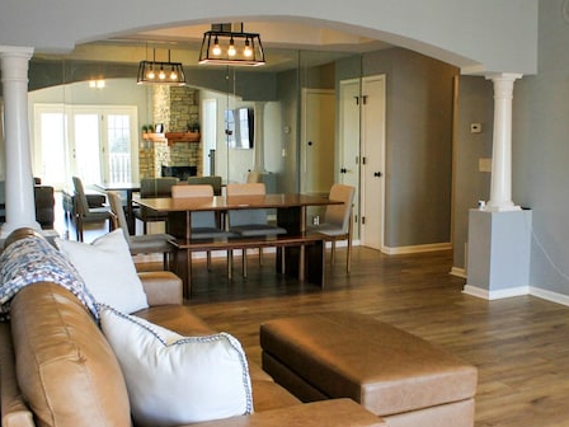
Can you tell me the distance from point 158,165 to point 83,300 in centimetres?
720

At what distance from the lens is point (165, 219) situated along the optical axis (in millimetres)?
8229

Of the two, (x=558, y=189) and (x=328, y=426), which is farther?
(x=558, y=189)

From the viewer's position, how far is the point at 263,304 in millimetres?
6134

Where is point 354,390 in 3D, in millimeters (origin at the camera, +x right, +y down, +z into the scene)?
(285, 716, 2821)

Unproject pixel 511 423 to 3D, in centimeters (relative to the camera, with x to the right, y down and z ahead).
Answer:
(115, 106, 349)

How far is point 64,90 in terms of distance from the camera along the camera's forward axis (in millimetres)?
8051

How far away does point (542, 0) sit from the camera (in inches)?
250

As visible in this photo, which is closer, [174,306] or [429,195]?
[174,306]

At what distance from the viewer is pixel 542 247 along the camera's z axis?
6398mm

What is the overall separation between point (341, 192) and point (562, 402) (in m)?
4.05

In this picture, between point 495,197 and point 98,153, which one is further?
point 98,153

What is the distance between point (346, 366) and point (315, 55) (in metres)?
6.70

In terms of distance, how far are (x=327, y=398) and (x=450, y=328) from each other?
2.58 metres

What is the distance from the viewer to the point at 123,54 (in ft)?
28.3

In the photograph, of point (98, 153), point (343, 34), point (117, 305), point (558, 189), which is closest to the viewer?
point (117, 305)

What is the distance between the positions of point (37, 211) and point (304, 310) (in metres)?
4.17

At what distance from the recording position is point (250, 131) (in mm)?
8973

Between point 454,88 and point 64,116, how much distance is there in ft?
15.6

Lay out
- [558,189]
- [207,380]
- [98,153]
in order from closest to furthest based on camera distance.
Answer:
[207,380]
[558,189]
[98,153]

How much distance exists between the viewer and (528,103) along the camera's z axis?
6492 mm

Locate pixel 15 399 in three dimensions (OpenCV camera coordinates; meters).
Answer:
(-0.65, 0.45, 1.74)

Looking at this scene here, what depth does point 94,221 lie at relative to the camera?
895cm
